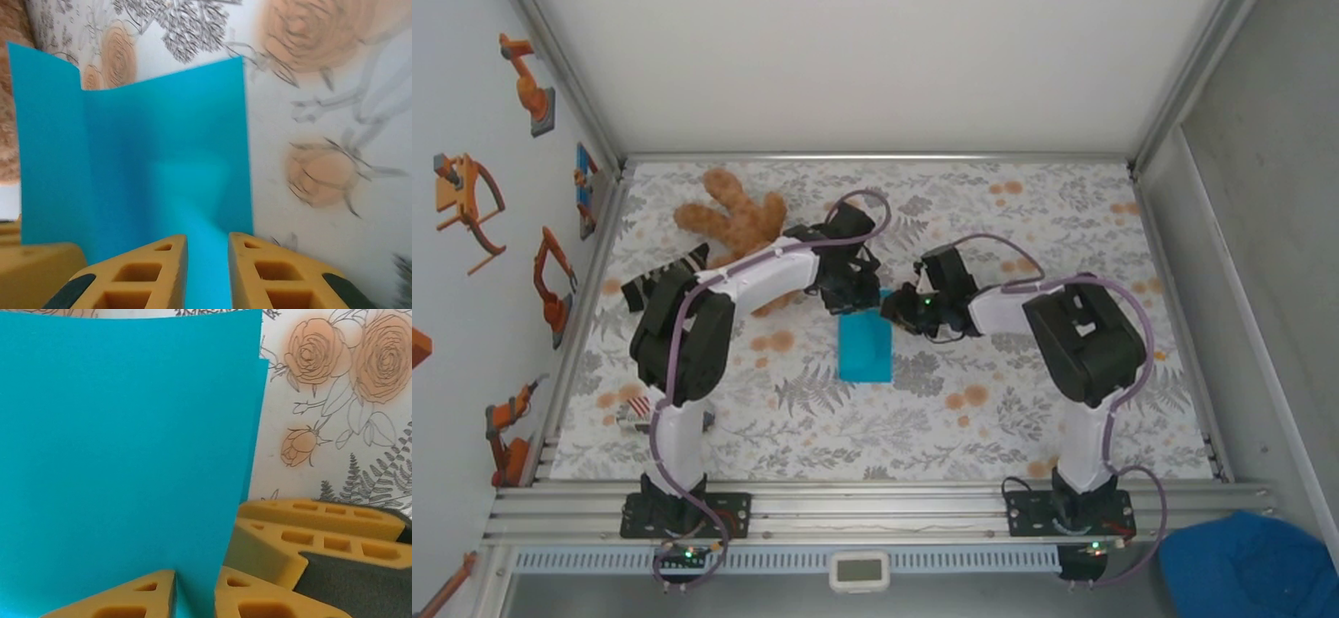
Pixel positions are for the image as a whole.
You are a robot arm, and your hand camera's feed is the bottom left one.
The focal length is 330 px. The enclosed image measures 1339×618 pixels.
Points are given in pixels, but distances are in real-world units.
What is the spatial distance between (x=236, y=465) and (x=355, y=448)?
0.10 m

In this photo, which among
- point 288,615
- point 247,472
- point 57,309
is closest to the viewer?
point 288,615

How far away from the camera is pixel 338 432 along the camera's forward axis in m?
0.16

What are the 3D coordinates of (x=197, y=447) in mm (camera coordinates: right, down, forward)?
(-2, -4, 84)

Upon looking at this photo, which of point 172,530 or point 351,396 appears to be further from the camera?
point 351,396

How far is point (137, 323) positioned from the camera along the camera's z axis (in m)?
0.09

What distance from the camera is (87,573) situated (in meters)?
0.10

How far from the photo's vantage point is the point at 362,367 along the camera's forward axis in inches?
5.92

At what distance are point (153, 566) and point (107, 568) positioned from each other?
0.01 m

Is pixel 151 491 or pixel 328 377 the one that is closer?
pixel 151 491

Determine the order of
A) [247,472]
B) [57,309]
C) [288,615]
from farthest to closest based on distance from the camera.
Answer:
[247,472]
[57,309]
[288,615]

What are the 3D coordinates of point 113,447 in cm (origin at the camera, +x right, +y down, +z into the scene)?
(-2.5, -0.4, 8.9)

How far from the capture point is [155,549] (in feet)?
0.30

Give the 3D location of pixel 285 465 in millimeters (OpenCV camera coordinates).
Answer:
(35, 1, 150)

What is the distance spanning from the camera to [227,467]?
82 mm

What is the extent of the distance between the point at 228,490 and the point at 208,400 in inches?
0.91

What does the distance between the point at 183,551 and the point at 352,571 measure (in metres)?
0.04

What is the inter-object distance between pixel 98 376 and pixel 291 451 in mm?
93

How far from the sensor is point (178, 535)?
88 millimetres

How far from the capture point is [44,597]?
0.10 metres

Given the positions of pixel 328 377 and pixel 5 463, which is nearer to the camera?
pixel 5 463

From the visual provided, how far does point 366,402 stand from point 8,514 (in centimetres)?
15.4

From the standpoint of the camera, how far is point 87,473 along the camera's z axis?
0.09 m
